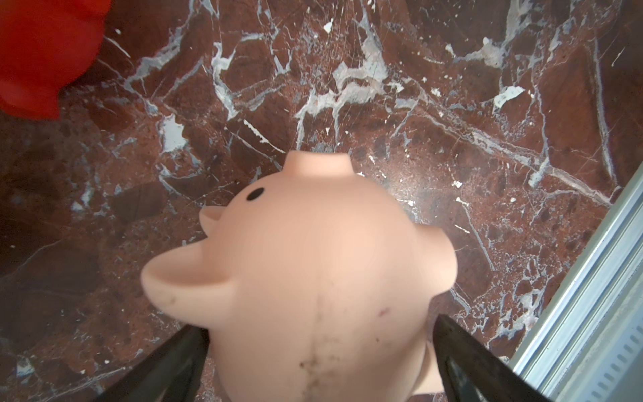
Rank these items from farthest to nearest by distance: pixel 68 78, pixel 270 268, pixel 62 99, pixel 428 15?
pixel 428 15, pixel 62 99, pixel 68 78, pixel 270 268

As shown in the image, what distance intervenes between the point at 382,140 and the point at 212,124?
0.382 feet

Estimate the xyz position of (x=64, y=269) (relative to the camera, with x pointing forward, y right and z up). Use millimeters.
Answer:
(142, -162, -41)

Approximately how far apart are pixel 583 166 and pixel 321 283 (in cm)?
26.9

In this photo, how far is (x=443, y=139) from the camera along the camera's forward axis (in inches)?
6.73

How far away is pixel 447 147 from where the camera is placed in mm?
172

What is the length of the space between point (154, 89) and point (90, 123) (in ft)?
0.134

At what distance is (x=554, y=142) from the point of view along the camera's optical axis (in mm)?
187

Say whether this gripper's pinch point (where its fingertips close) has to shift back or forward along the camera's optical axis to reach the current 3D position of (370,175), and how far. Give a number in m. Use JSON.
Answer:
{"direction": "forward", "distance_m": 0.071}

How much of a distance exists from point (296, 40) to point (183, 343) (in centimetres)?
16.1

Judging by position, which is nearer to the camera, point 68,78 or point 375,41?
point 68,78

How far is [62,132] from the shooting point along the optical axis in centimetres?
13.2

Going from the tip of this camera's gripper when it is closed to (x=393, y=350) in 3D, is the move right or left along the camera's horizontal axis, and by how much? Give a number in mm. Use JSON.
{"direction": "right", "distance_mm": 23}

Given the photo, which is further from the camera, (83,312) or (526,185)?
(526,185)

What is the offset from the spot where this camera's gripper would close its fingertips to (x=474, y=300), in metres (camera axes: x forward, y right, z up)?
(0.101, 0.135, -0.032)

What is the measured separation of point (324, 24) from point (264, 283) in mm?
154

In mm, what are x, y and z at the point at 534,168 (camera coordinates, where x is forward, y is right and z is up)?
(187, 179, 25)

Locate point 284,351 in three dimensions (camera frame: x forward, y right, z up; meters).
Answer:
(0.065, -0.010, -0.041)

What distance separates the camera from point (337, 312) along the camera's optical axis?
0.065m

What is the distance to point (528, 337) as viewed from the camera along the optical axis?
21.3 centimetres

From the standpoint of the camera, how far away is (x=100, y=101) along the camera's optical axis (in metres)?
0.133

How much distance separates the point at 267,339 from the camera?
2.60 inches

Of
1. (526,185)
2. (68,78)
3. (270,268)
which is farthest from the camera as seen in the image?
(526,185)

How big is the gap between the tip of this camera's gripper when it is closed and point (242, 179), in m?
0.100

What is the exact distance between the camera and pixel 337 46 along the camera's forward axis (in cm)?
15.0

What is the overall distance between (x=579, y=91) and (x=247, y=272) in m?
0.282

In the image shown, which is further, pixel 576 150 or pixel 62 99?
pixel 576 150
